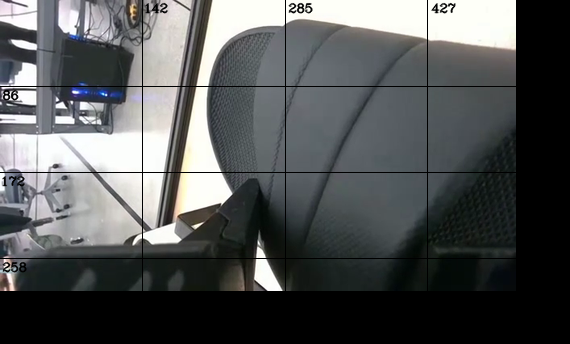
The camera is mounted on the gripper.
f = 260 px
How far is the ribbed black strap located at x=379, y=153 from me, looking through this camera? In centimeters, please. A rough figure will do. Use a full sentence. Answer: The estimated depth of the ribbed black strap located at x=379, y=153 from the camera is 6 cm.
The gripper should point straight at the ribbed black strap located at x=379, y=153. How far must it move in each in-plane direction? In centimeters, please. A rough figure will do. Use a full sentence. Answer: To point right at the ribbed black strap located at x=379, y=153, I need to shift 2 cm right and 3 cm up.
